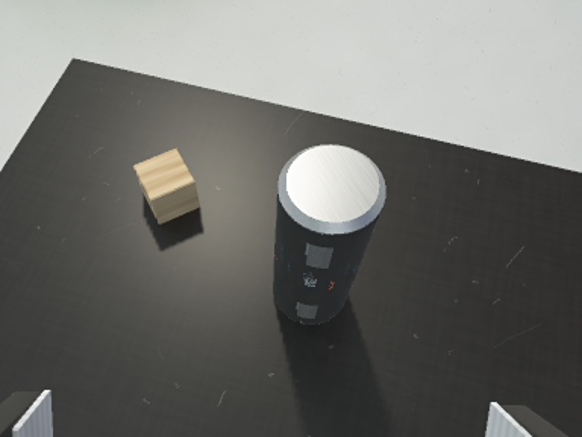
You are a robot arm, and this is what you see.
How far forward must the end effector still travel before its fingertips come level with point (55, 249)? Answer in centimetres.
Approximately 27.5 centimetres
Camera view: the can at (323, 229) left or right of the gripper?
Right
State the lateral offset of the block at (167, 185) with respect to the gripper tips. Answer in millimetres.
Left: 59 millimetres
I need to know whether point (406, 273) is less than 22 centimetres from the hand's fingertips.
No
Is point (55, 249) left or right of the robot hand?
Left
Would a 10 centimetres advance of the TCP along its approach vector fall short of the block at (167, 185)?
Yes
